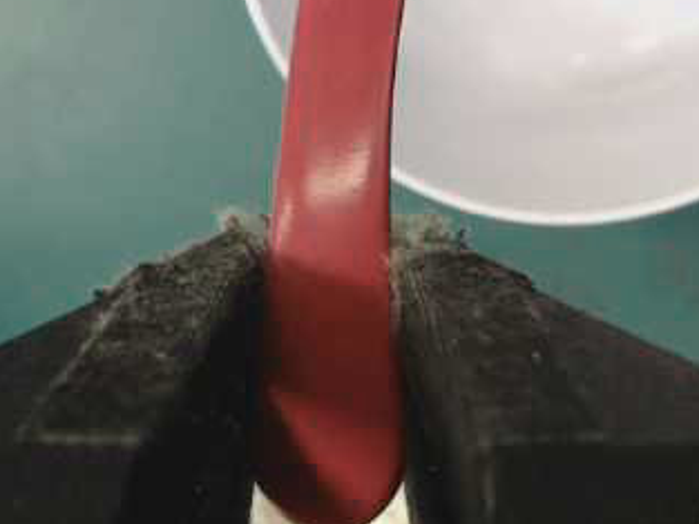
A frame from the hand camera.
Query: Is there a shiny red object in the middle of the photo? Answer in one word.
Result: Yes
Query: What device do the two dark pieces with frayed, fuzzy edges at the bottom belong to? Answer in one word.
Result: Gripper
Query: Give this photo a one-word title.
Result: Grasping
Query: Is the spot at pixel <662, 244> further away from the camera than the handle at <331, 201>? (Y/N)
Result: Y
